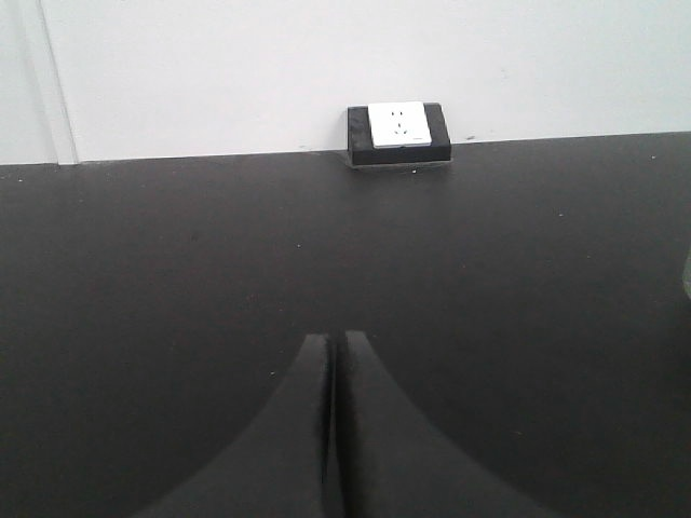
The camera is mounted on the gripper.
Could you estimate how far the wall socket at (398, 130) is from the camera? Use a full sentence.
From where the picture was taken, the wall socket at (398, 130) is about 0.803 meters away.

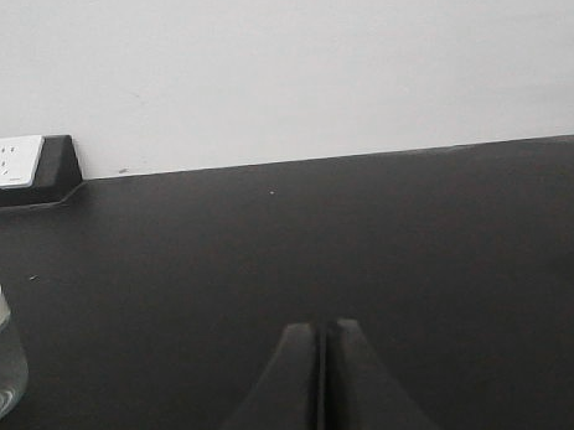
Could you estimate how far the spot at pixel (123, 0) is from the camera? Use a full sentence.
From where the picture was taken, the spot at pixel (123, 0) is about 0.816 meters away.

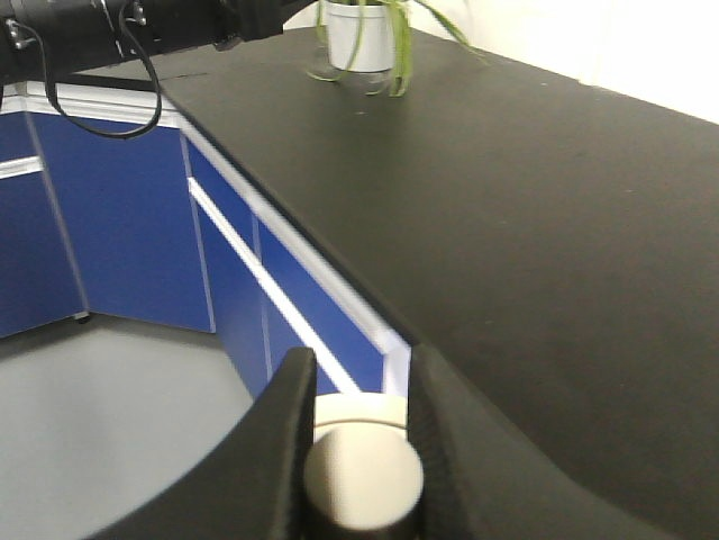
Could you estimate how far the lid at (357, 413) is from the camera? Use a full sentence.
From where the picture was taken, the lid at (357, 413) is about 0.113 meters away.

